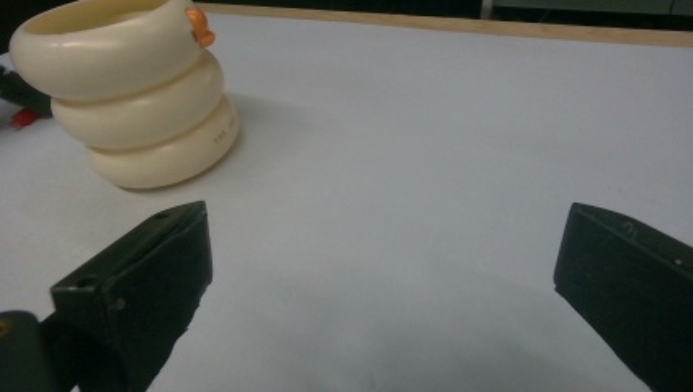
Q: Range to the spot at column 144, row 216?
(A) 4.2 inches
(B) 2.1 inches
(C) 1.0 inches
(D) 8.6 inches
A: (D)
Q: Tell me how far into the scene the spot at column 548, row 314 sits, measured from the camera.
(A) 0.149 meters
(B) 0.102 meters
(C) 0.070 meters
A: (A)
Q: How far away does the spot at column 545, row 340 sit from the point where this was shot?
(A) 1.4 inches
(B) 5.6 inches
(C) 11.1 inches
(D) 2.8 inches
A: (B)
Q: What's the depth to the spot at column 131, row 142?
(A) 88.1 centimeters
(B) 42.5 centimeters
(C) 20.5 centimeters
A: (C)
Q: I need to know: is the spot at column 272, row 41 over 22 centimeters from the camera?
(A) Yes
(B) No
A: (A)
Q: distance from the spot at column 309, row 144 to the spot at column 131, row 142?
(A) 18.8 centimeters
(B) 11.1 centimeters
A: (B)
